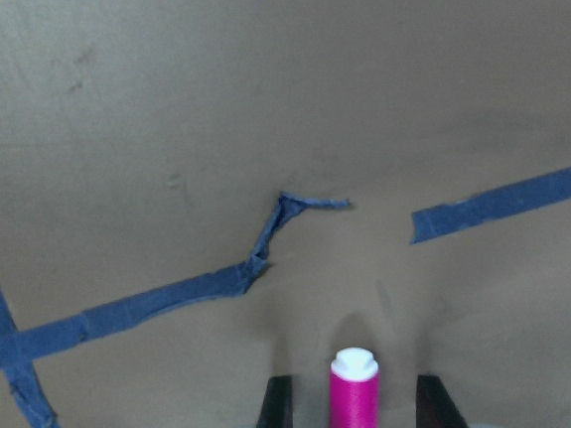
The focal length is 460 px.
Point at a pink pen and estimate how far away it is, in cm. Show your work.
Pixel: (354, 393)
Endpoints: (329, 411), (376, 412)
Apparent size = √((376 - 329)² + (412 - 411)²) = 47 px
Physical size ≈ 1.5 cm
Depth = focal length × physical size / apparent size = 460 × 1.5 / 47 = 14.7 cm
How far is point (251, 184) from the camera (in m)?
0.143
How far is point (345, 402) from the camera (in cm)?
14.0
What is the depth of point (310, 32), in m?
0.138
